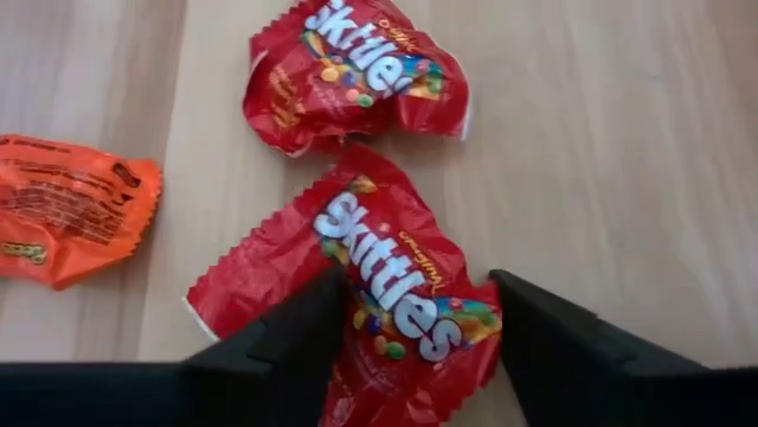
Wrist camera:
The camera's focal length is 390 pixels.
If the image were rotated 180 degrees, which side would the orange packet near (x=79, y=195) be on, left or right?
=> Right
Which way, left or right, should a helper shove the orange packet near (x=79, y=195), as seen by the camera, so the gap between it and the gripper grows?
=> Left
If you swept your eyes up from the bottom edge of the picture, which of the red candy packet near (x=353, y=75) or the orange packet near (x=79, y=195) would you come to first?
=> The orange packet
